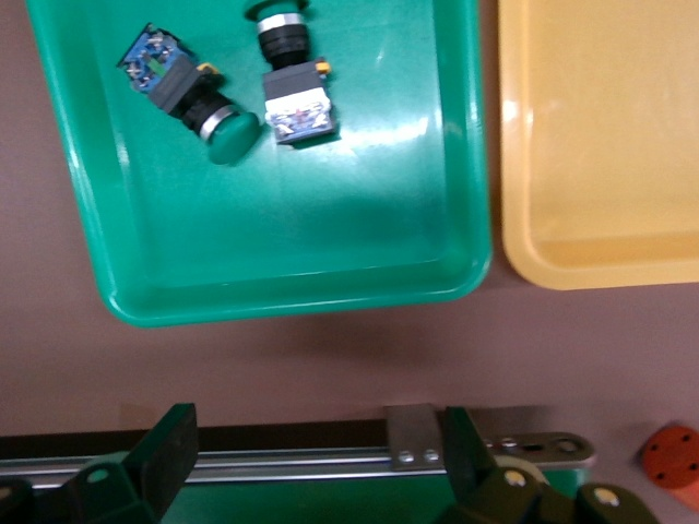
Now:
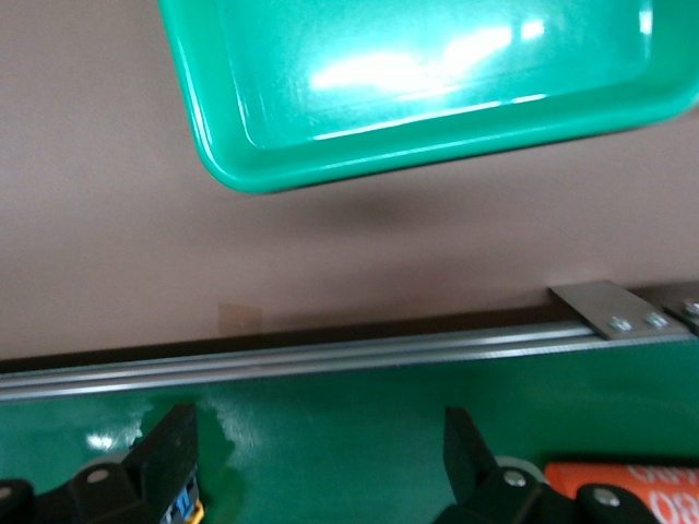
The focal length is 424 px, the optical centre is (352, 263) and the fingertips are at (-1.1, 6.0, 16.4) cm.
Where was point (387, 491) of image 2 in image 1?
out of view
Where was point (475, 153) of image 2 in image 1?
[312, 312]
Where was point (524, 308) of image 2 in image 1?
[368, 421]
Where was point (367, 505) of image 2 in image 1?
out of view
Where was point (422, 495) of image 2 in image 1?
out of view
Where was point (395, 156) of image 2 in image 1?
[251, 310]
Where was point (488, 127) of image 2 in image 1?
[323, 293]
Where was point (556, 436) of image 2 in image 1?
out of view
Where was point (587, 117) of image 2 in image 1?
[392, 295]
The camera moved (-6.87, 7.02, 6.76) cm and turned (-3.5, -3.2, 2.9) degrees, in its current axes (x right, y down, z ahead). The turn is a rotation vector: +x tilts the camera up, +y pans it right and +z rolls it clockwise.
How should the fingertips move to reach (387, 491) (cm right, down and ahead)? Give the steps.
In image 1: out of view, so can't triangulate
Depth by eye: about 21.2 cm
Right of the camera = (x - centre x) * depth / focal length = (387 - 352) * 21.2 / 424 = 1.8 cm
Down from the camera = (y - centre y) * depth / focal length = (491 - 263) * 21.2 / 424 = 11.4 cm
Offset = (right, down, depth) - fingertips = (1.8, 11.4, 21.2) - (-1.1, 6.0, 16.4) = (2.9, 5.4, 4.8) cm
If I closed now, would that point be between the fingertips? no
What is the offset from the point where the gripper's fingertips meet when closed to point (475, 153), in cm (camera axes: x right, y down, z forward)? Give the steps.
In image 1: (312, 312)
Lens distortion: small
Without the rotation = (312, 312) rotated by (3.5, 3.2, -2.9) degrees = (338, 287)
Parallax in x = 338 - 475 = -137 px
Pixels from centre = 338 - 352 = -14 px
Depth = (focal length * move right - pixels from centre * move ahead) / parallax = (424 * (-6.87) - (-14) * 6.76) / (-137) = (-2912.88 - (-94.64)) / (-137) = -2818.24 / (-137) = 20.6 cm
Right of the camera = (x - centre x) * depth / focal length = (475 - 352) * 20.6 / 424 = 6.0 cm
Down from the camera = (y - centre y) * depth / focal length = (153 - 263) * 20.6 / 424 = -5.3 cm
Offset = (right, down, depth) - fingertips = (6.0, -5.3, 20.6) - (-1.1, 6.0, 16.4) = (7.1, -11.3, 4.2) cm
If I closed now, would that point be between the fingertips? no
